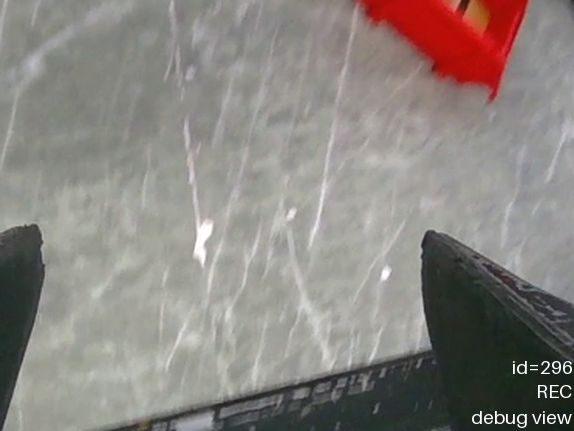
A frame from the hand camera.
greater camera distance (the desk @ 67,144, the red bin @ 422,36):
the red bin
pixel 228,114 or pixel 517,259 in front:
pixel 228,114
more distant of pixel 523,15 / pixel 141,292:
pixel 523,15
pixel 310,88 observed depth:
23.1 inches
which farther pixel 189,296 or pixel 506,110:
pixel 506,110
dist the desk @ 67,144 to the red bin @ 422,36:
13.6 inches
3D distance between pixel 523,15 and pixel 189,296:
17.4 inches
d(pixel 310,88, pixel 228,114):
3.4 inches
